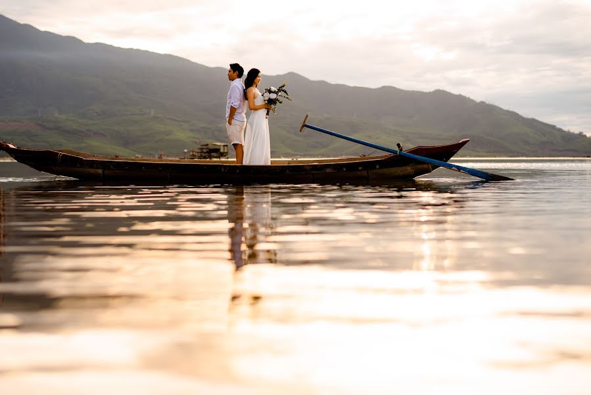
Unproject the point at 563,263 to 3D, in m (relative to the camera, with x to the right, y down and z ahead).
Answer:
(2.57, 0.63, 6.09)

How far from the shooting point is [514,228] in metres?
8.97

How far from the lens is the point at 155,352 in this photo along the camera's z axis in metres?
3.40

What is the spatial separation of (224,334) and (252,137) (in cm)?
1789

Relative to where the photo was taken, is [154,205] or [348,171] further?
[348,171]

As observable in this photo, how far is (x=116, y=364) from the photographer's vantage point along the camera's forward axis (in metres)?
3.24

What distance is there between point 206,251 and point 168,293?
194cm

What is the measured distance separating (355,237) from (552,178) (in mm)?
23154

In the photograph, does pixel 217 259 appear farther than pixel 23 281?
Yes

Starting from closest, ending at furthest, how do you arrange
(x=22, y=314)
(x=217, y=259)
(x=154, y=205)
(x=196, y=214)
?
(x=22, y=314) → (x=217, y=259) → (x=196, y=214) → (x=154, y=205)

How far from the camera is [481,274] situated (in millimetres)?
5527

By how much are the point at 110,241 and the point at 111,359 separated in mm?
4490

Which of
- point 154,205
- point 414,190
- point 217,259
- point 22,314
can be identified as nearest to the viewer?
point 22,314

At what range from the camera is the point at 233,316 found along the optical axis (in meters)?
4.11

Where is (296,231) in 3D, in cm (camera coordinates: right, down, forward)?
(1, 45, 853)

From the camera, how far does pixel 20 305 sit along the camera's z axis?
4398 mm

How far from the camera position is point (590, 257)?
6387 millimetres

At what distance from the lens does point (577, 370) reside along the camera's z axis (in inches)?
124

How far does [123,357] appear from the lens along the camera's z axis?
3338 millimetres

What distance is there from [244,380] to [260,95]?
58.5 ft

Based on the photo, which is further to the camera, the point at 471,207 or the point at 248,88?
the point at 248,88

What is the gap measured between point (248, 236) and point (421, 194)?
9.22 m

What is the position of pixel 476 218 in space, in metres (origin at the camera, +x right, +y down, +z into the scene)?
(2.93, 0.35, 10.30)
